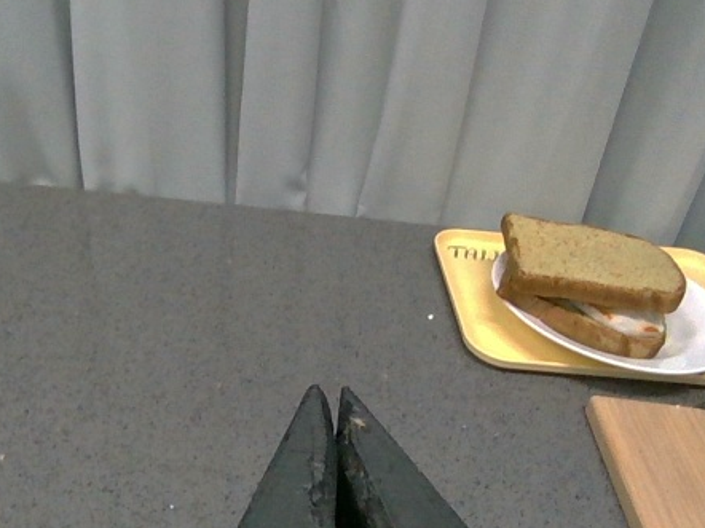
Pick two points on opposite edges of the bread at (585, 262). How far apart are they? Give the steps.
Real size ≈ 14.6 cm
Edge pixels: (508, 255), (679, 272)
Apparent size = √((679 − 508)² + (272 − 255)²) = 172 px
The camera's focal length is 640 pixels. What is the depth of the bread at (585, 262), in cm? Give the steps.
Distance from the camera = focal length × real size ÷ apparent size = 640 × 14.6 ÷ 172 = 54.3 cm
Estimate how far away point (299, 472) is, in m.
0.077
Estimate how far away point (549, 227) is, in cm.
58.8
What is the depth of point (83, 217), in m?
0.720
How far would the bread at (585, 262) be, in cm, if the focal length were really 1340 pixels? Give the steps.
Distance from the camera = focal length × real size ÷ apparent size = 1340 × 14.6 ÷ 172 = 113.7 cm
